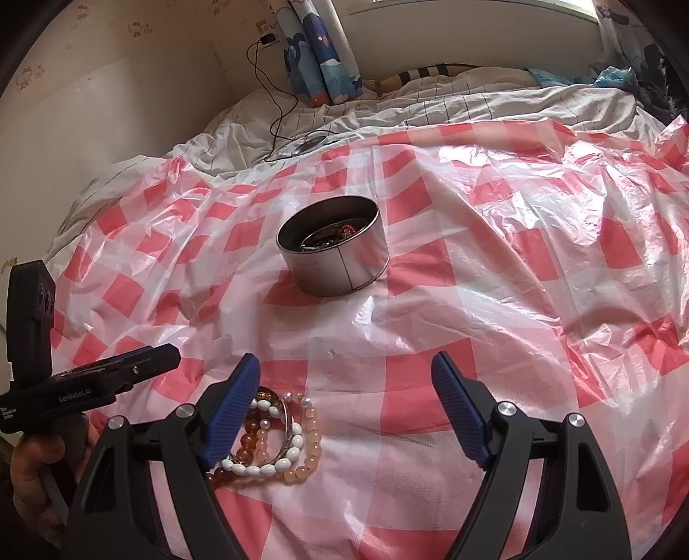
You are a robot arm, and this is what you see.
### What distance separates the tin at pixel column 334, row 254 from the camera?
202 millimetres.

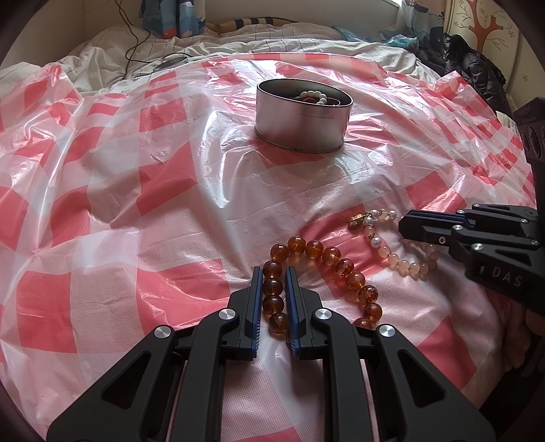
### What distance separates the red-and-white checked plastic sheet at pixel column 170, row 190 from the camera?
143 millimetres.

